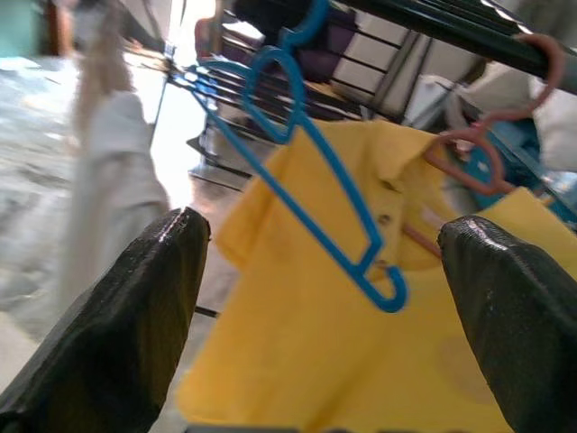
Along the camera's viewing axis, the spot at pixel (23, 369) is 6 cm out.
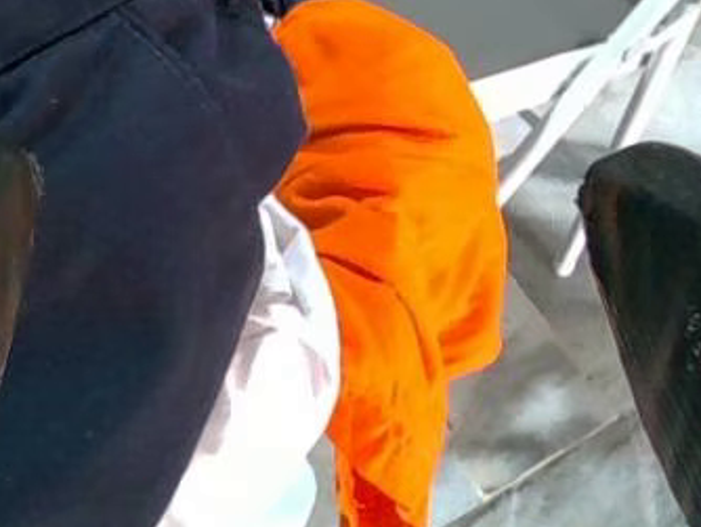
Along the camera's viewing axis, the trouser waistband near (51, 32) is 16 cm out.
